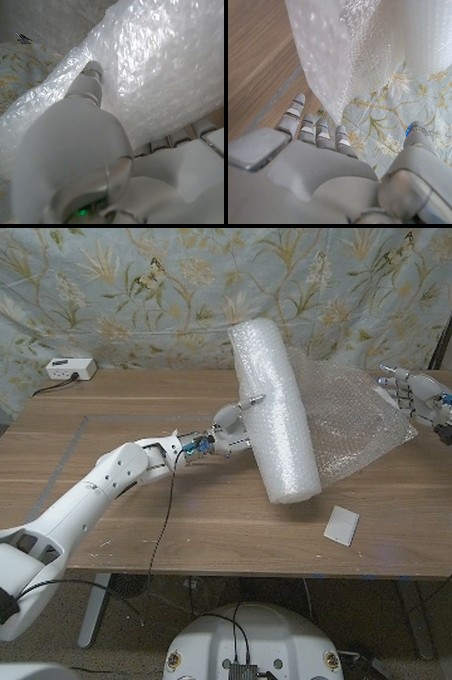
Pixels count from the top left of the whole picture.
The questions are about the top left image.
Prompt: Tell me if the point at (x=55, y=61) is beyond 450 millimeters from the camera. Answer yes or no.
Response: Yes.

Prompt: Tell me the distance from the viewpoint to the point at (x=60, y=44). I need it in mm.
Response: 1096 millimeters.

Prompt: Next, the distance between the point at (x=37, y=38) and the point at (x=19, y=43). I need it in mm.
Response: 297 millimeters.

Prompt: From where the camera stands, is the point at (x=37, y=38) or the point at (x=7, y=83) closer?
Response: The point at (x=7, y=83).

